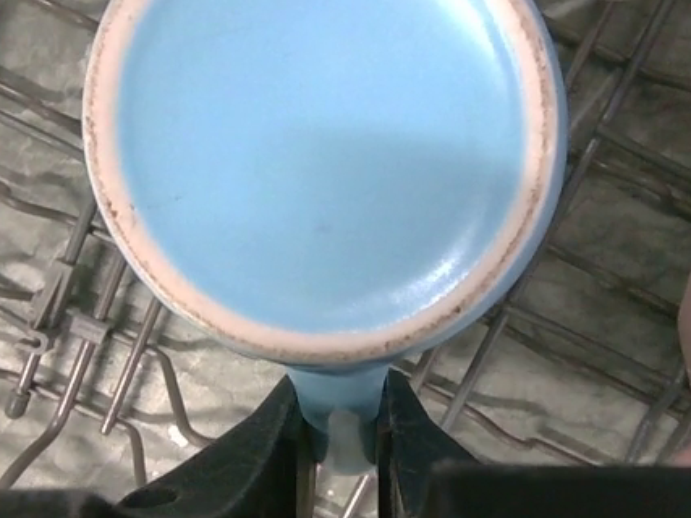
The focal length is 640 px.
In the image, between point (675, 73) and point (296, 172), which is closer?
point (296, 172)

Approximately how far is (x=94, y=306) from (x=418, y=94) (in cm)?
16.7

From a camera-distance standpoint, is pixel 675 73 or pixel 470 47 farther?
pixel 675 73

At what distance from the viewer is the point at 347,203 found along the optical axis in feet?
0.275

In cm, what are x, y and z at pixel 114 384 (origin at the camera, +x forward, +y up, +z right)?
(21.9, -4.3, -7.9)

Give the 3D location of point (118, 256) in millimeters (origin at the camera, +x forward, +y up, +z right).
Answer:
(212, 1, -74)

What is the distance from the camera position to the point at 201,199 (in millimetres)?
85

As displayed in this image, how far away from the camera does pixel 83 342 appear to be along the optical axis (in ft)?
0.713

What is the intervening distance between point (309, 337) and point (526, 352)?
0.136 meters

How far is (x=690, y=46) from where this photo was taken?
0.188 meters

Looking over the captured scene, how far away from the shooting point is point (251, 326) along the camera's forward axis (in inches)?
3.33

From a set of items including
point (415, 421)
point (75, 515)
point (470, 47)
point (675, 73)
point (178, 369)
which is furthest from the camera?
point (178, 369)

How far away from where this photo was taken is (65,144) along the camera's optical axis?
0.691ft

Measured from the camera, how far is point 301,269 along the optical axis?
84 mm

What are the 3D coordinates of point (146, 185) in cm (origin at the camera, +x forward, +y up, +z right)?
(8.5, 0.9, -2.6)

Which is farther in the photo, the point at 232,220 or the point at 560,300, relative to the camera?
the point at 560,300

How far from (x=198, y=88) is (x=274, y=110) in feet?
0.034

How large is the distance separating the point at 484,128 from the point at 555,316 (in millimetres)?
133

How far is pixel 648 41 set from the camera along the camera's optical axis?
187mm

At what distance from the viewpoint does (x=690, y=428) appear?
0.199 metres

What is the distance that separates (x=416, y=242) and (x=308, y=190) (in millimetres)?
16

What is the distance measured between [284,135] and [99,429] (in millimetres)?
175

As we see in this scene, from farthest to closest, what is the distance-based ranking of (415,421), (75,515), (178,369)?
(178,369) → (415,421) → (75,515)
